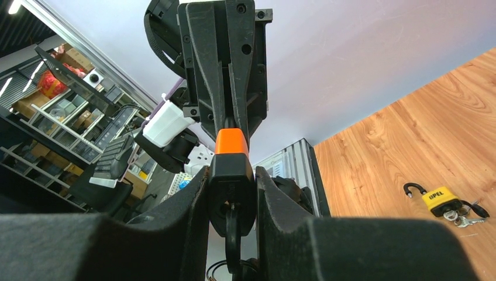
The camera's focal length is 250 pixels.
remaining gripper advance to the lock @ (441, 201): 113 millimeters
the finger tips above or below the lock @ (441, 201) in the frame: above
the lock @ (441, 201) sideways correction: right: 340 millimeters
